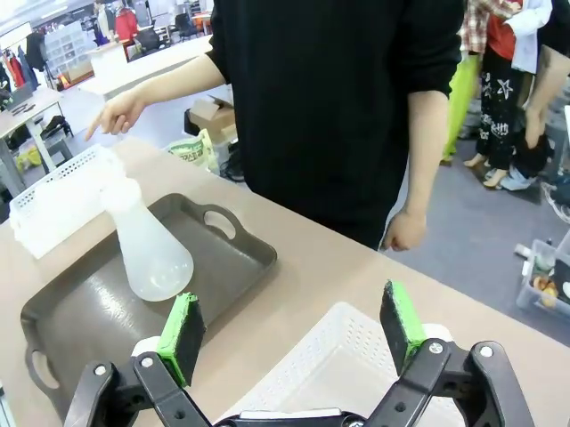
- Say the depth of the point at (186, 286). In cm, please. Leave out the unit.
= 46
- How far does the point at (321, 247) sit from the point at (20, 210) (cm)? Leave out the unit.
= 73
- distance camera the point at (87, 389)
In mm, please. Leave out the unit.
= 76
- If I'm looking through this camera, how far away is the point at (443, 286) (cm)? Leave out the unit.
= 42
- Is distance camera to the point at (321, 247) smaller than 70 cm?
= yes
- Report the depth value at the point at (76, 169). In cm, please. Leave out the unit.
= 70
